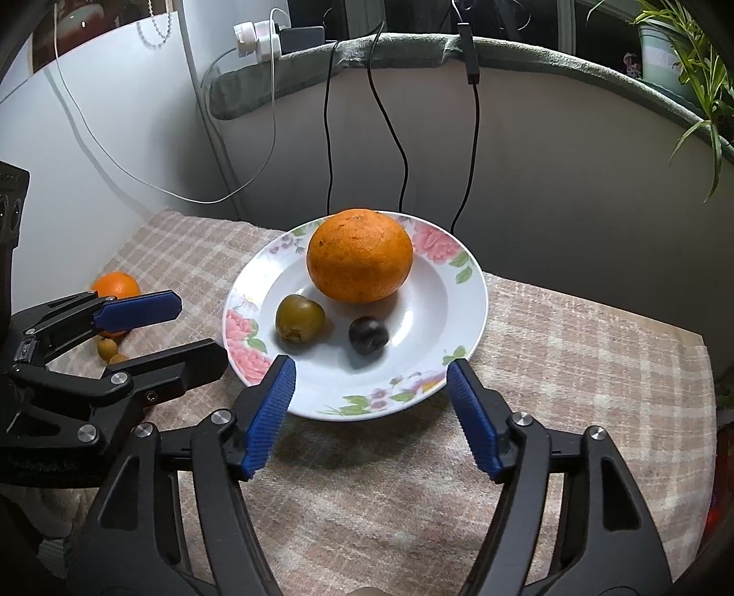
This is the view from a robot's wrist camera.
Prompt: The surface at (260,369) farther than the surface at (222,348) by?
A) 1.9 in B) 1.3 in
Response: A

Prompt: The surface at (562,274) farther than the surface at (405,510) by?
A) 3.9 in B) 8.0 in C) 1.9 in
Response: B

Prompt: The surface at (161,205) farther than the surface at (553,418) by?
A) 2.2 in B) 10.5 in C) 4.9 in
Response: B

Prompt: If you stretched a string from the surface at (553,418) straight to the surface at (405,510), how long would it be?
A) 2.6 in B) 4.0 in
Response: B

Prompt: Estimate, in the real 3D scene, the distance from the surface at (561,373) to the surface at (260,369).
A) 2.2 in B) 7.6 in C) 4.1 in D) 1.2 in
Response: B

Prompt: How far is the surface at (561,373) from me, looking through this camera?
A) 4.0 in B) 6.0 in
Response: B

